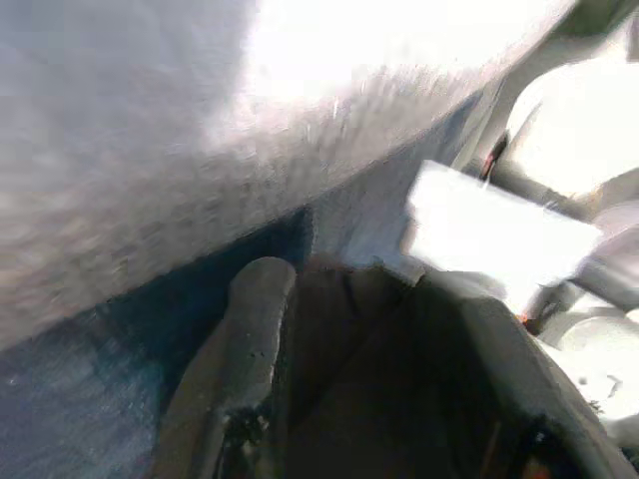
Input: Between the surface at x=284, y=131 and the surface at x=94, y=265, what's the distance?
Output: 5.4 cm.
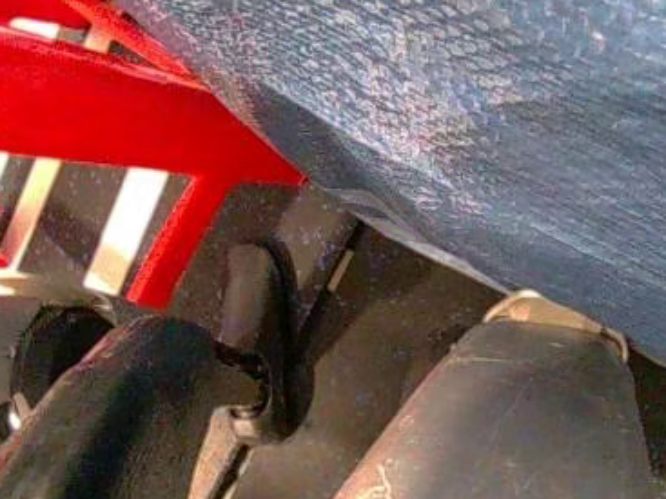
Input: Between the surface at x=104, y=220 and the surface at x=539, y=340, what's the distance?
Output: 61.2 cm.
